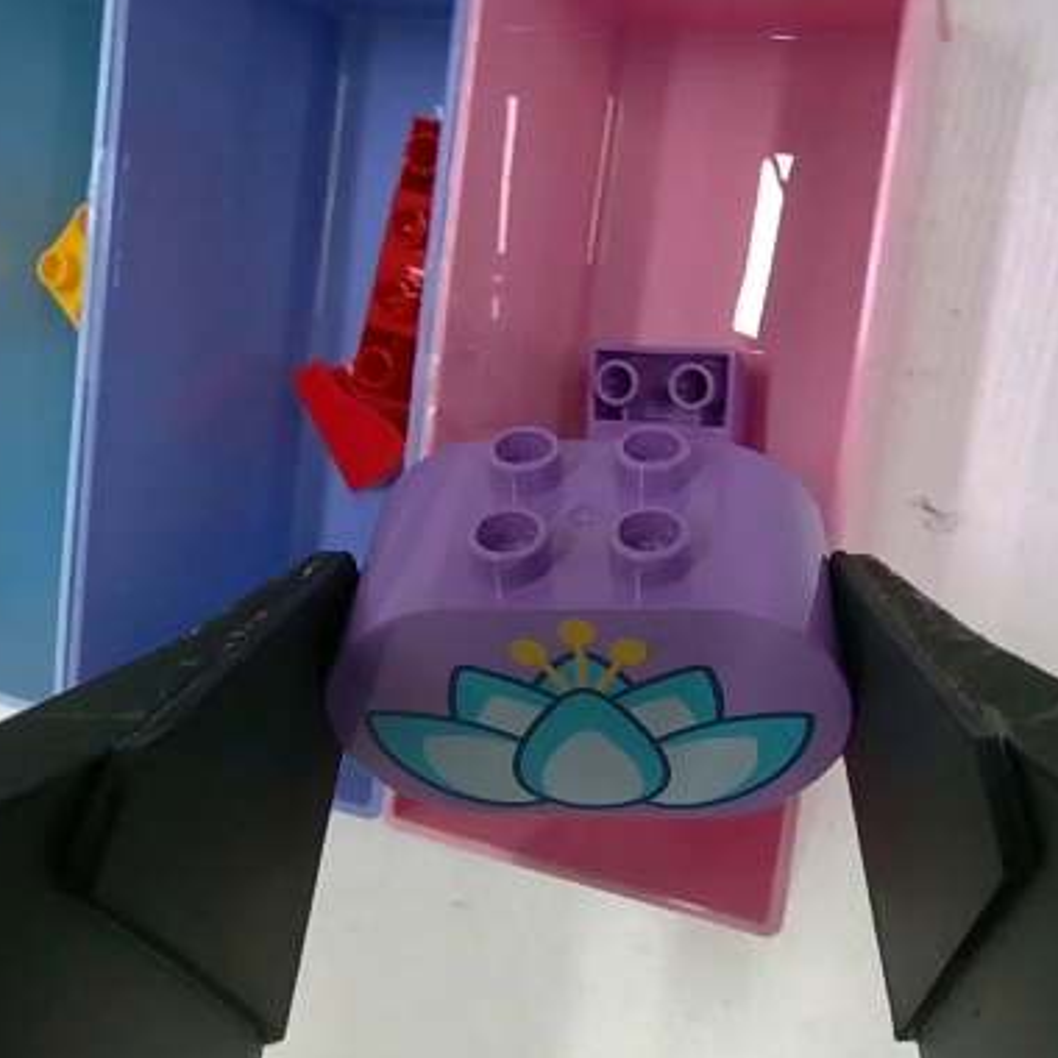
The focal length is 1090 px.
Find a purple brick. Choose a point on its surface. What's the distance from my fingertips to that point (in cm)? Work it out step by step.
Where the fingertips would meet: at (588, 577), depth ≈ 14.9 cm
Purple brick: at (588, 630), depth ≈ 12.1 cm
Ahead = object depth - fingertip depth = 12.1 - 14.9 = -2.8 cm
Right of the fingertips ≈ 0.1 cm
Down from the fingertips ≈ 0.3 cm
Distance = √(ahead² + right² + down²) = √((-2.8)² + 0.1² + 0.3²) = 2.8 cm
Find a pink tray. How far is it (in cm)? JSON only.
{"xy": [700, 54], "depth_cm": 23.7}
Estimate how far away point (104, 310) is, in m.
0.210
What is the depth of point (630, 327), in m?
0.247
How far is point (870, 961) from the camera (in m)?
0.245
